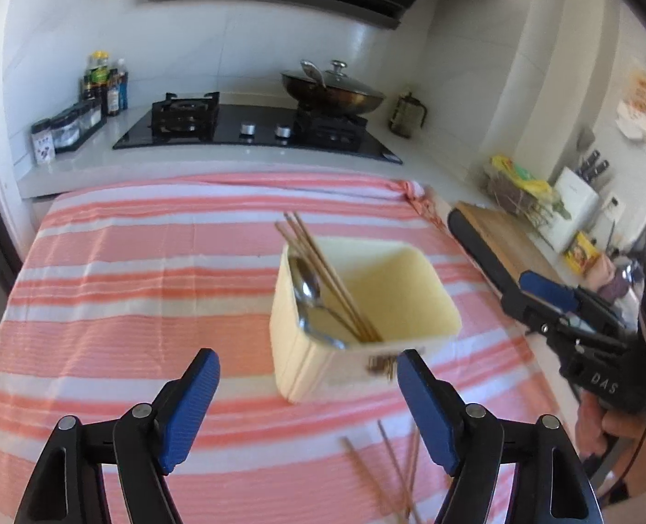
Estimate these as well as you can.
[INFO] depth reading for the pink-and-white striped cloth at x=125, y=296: 30.4cm
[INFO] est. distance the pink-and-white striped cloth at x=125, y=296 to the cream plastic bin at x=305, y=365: 26.0cm
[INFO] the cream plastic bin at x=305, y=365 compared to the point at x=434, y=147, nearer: The cream plastic bin at x=305, y=365
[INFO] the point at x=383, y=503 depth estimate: 20.5cm
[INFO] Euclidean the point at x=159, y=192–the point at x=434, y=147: 92.0cm
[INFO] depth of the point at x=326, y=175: 58.9cm
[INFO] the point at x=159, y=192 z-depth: 46.2cm
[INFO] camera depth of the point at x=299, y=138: 69.8cm
